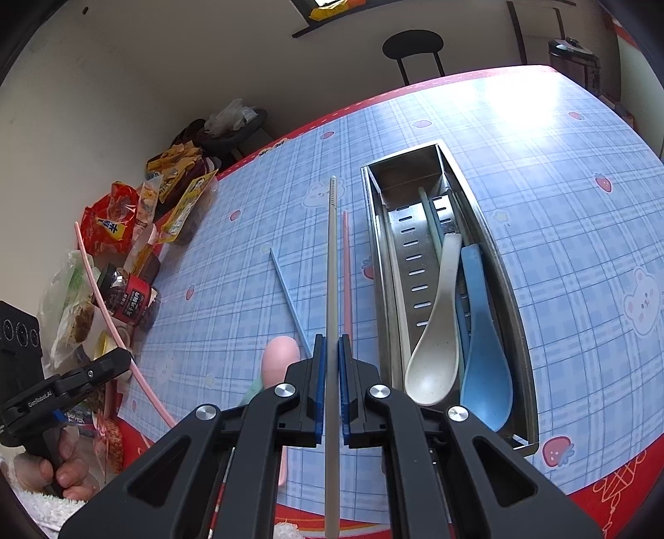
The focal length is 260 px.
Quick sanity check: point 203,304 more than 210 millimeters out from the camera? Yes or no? Yes.
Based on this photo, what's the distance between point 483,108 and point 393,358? 382 millimeters.
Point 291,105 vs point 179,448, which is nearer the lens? Point 179,448.
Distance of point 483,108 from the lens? 275 millimeters.
